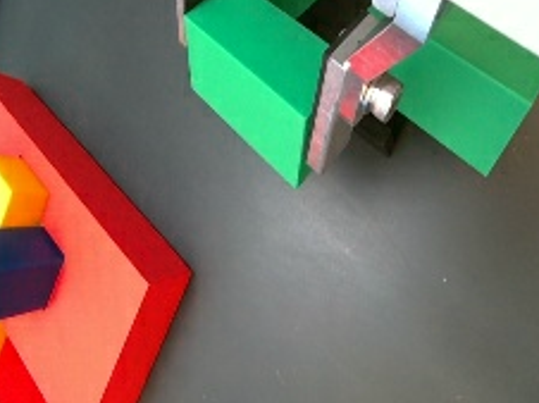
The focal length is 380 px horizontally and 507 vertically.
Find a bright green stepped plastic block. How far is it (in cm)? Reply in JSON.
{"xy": [251, 63], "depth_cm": 14.5}
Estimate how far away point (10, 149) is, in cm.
28.1
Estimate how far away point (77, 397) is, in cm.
23.5
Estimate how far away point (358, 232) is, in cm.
22.2
